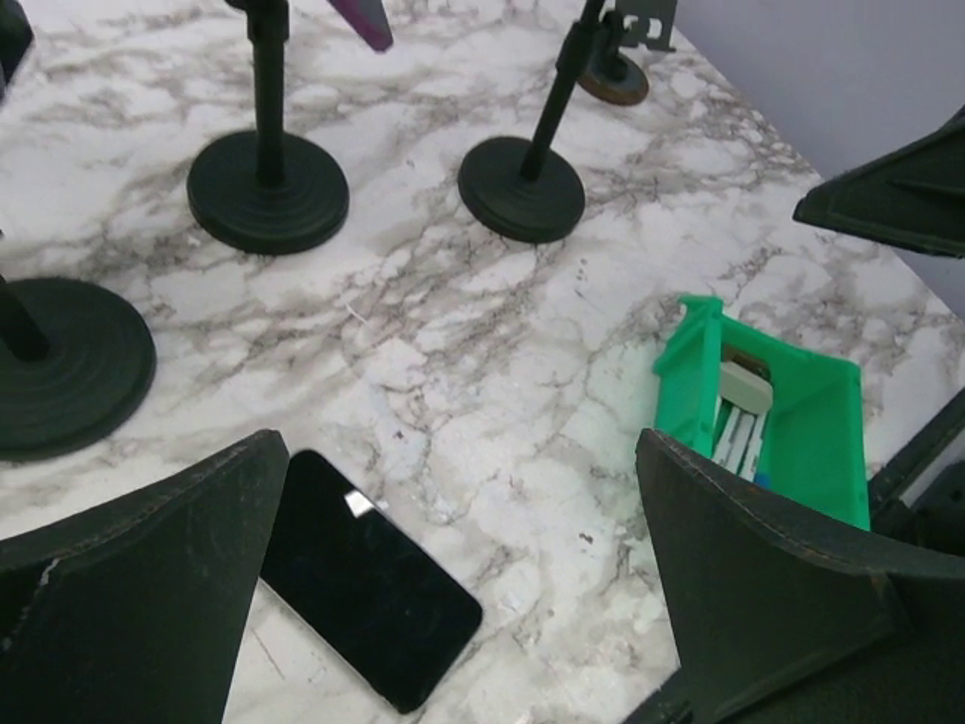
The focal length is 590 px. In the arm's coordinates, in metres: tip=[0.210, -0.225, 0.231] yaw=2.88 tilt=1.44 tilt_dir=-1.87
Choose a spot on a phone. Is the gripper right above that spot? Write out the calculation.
Phone: at (394, 614)
Going straight down, the gripper lands at: (369, 600)
Error right in the image: about 0.014 m
Error up in the image: about -0.007 m
Image right, in the arm's axes = (cos(yaw), sin(yaw)) = (cos(2.88), sin(2.88)) = (-0.966, 0.259)
Image up, in the arm's axes = (-sin(yaw), cos(yaw)) = (-0.259, -0.966)
Move = error right * image right + error up * image up = 0.014 * (-0.966, 0.259) + (-0.007) * (-0.259, -0.966) = (-0.012, 0.010) m
Target = tip + move = (0.210, -0.225) + (-0.012, 0.010) = (0.198, -0.215) m
Distance to move = sqrt((-0.012)^2 + 0.010^2) = 0.016 m
Lined up (within 0.02 m)? 0.016 < 0.02, so yes
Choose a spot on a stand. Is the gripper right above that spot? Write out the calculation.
Stand: at (266, 192)
Going straight down, the gripper lands at: (369, 600)
Error right in the image: about -0.103 m
Error up in the image: about 0.264 m
Image right, in the arm's axes = (cos(yaw), sin(yaw)) = (cos(2.88), sin(2.88)) = (-0.966, 0.259)
Image up, in the arm's axes = (-sin(yaw), cos(yaw)) = (-0.259, -0.966)
Move = error right * image right + error up * image up = -0.103 * (-0.966, 0.259) + 0.264 * (-0.259, -0.966) = (0.031, -0.282) m
Target = tip + move = (0.210, -0.225) + (0.031, -0.282) = (0.241, -0.507) m
Distance to move = sqrt(0.031^2 + (-0.282)^2) = 0.284 m
Lined up (within 0.02 m)? 0.284 >= 0.02, so no
